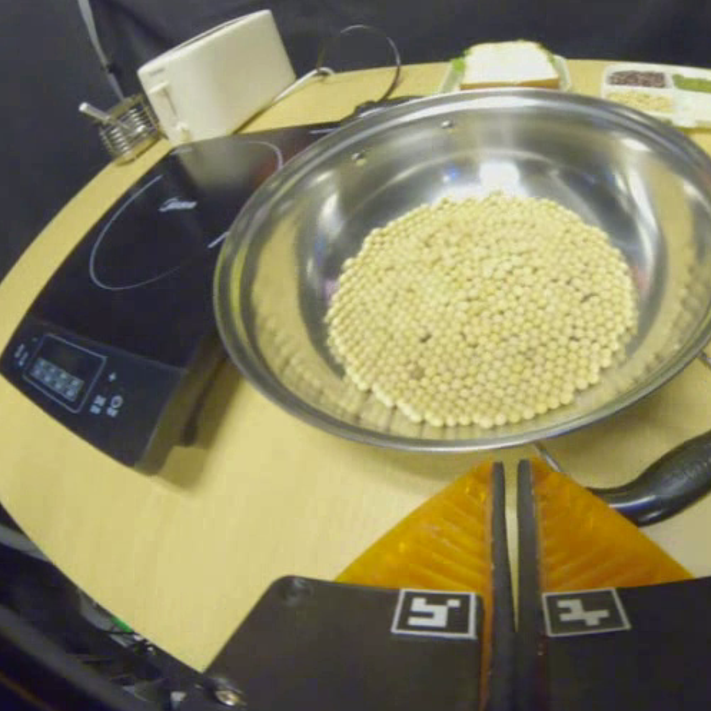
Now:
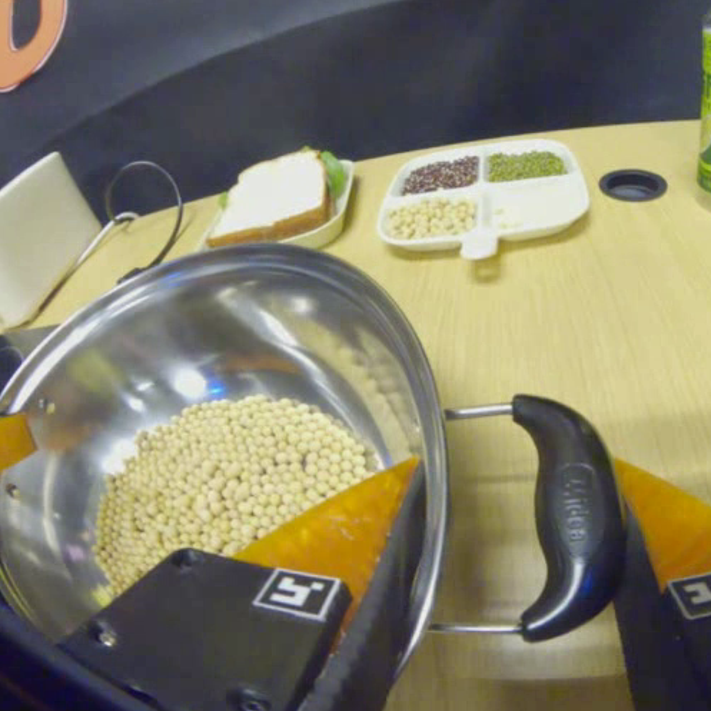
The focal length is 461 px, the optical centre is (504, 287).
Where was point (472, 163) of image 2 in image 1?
[660, 76]
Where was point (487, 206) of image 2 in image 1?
[680, 102]
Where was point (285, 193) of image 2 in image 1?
[522, 65]
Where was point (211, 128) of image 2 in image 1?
[416, 16]
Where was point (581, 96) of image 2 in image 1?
out of view
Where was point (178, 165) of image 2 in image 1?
[375, 43]
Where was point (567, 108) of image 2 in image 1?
out of view
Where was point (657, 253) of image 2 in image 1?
out of view
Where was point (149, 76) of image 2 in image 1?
out of view
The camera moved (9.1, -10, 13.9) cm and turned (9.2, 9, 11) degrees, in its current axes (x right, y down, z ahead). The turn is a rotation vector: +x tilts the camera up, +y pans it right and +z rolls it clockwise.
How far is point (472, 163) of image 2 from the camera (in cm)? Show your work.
Same point in image 1: (660, 76)
Lens distortion: too large to triangulate
Depth by eye ≈ 40.8 cm
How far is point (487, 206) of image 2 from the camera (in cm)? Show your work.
Same point in image 1: (680, 102)
Lens distortion: too large to triangulate
Depth by eye ≈ 34.1 cm
